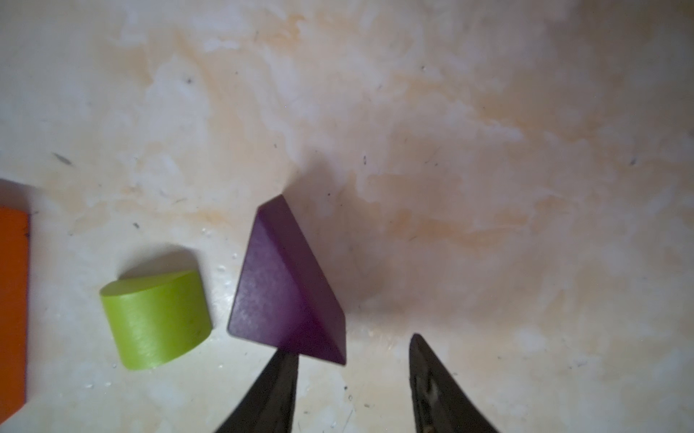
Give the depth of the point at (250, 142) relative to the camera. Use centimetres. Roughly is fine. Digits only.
10
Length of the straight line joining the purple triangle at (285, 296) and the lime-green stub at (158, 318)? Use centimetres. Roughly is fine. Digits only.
5
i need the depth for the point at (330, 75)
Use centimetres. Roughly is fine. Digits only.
10
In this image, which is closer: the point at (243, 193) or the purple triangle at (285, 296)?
purple triangle at (285, 296)
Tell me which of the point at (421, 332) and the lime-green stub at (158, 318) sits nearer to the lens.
lime-green stub at (158, 318)
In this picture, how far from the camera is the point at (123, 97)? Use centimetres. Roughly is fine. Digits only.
9
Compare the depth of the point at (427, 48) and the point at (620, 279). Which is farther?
point at (620, 279)
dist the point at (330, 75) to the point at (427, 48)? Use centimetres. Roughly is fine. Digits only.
4
